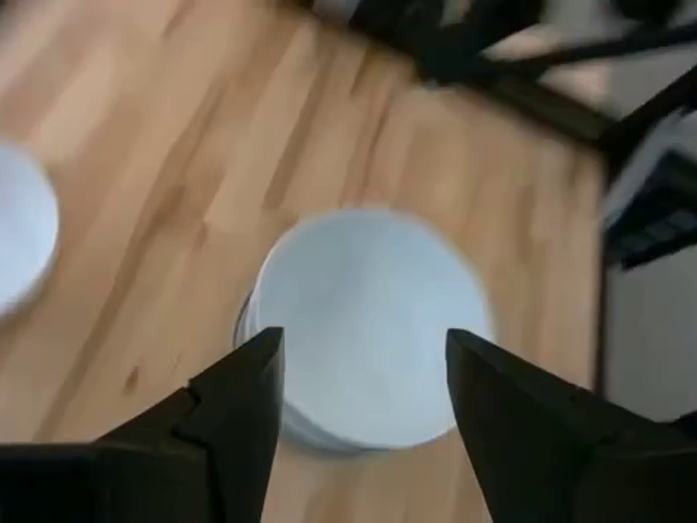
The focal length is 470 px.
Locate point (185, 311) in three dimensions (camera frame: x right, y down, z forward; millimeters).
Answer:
(-148, 45, 418)

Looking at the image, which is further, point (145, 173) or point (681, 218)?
point (681, 218)

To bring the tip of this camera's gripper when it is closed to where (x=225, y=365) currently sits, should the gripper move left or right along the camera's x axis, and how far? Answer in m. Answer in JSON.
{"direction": "left", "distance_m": 0.026}

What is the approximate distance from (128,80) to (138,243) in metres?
0.184

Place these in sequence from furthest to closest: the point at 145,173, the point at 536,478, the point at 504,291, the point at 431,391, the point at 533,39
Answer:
the point at 533,39 > the point at 504,291 > the point at 145,173 > the point at 431,391 > the point at 536,478

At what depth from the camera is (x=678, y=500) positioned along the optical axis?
47mm

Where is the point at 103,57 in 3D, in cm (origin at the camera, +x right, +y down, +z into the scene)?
(-25.7, -21.4, 47.9)

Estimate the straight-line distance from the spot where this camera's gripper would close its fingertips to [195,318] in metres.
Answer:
0.342

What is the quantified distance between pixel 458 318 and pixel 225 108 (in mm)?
341

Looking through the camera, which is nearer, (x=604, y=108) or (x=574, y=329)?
(x=574, y=329)

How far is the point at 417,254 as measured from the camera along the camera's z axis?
34.1 cm

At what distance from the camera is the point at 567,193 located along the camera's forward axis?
63.8 cm

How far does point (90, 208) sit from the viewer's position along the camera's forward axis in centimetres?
42.0

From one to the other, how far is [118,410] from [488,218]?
1.458 feet

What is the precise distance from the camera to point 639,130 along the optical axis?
0.643 m

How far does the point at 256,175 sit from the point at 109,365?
232 mm

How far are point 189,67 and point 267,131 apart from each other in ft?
0.368

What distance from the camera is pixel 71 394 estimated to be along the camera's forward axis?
36.5 cm

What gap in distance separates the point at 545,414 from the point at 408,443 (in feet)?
0.760

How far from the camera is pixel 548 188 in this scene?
631 millimetres

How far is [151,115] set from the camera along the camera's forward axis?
473 mm

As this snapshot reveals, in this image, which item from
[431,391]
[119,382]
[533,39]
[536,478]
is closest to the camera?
[536,478]

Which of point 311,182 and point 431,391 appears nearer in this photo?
point 431,391

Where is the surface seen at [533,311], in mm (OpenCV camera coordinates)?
(211, 58, 548)

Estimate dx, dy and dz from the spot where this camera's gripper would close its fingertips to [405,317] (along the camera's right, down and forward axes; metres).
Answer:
(0.036, 0.020, 0.232)

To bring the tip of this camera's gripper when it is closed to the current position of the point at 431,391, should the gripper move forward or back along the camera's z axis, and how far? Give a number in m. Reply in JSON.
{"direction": "forward", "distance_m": 0.205}

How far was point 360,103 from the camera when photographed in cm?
57.2
